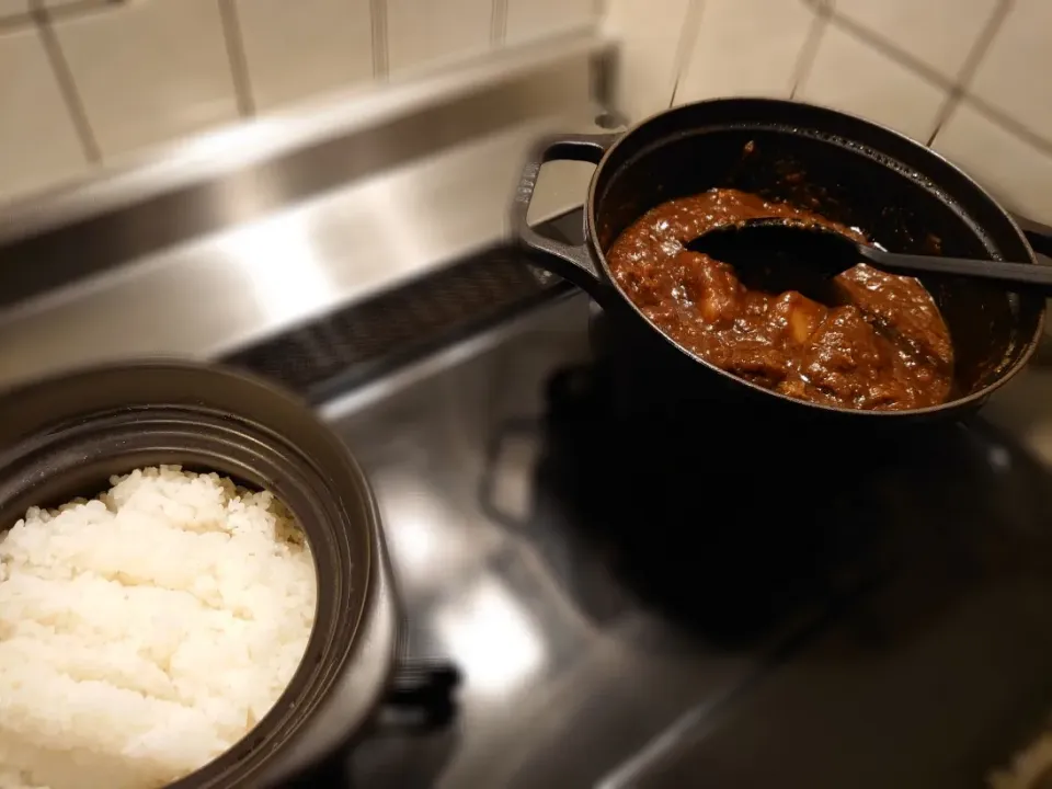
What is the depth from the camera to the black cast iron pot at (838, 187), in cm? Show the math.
Edges: (514, 190), (1042, 321)
True span across the view ≈ 39.8 cm
Span in the image = √((1042 - 514)² + (321 - 190)²) = 544 px
Focal length ≈ 850 px
Distance from the camera = focal length × true span / span in the image = 850 × 39.8 / 544 = 62.2 cm
